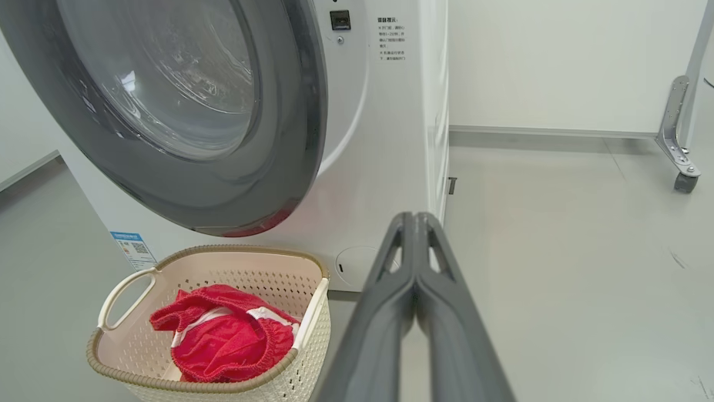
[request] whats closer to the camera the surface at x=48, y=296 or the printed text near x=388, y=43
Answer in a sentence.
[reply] The printed text near x=388, y=43 is nearer the lens.
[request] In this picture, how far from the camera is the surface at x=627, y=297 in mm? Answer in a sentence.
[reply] Its depth is about 583 mm.
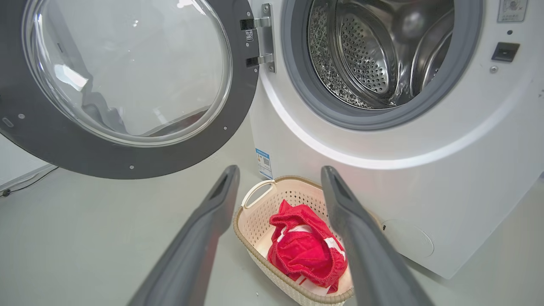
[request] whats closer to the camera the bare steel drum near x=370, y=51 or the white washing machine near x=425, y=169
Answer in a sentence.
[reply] The white washing machine is nearer the lens.
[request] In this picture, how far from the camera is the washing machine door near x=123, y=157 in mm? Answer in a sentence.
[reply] Its depth is about 363 mm.
